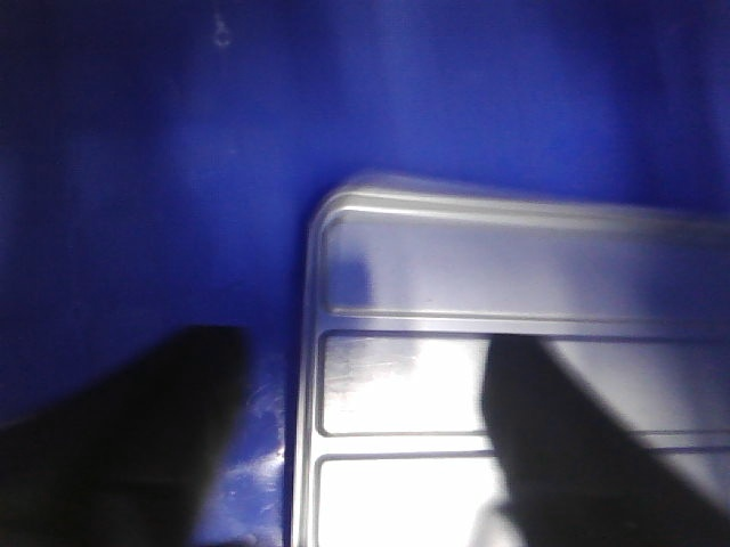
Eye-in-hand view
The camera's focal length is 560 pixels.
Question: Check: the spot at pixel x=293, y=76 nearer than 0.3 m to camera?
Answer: yes

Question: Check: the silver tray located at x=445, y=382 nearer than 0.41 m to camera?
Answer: yes

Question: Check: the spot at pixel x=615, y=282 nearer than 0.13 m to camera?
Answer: no

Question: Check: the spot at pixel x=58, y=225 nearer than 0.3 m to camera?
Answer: yes

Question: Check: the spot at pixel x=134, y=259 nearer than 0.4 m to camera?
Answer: yes

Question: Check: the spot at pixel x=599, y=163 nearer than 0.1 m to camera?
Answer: no

